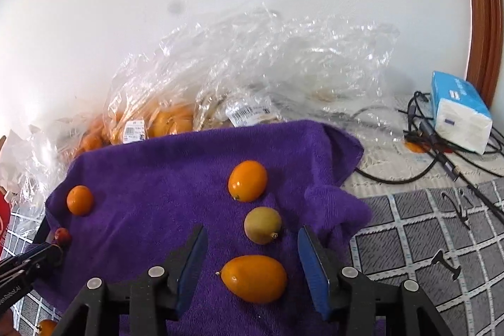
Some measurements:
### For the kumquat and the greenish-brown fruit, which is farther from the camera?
the greenish-brown fruit

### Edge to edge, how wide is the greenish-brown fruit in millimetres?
26 mm

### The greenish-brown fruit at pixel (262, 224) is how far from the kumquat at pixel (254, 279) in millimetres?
41 mm

